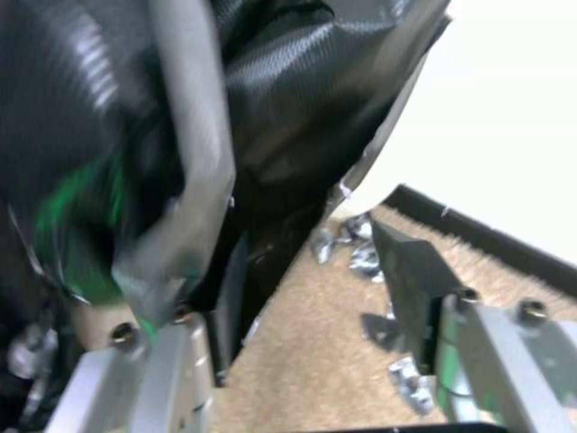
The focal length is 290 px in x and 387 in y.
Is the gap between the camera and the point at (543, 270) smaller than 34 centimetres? no
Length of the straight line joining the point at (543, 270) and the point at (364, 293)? 31.2 centimetres
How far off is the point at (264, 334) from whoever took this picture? 45.7 centimetres
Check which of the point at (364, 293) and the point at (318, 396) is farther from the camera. the point at (364, 293)
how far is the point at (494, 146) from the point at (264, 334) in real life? 41.4 centimetres
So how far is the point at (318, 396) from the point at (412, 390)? 13.4 centimetres
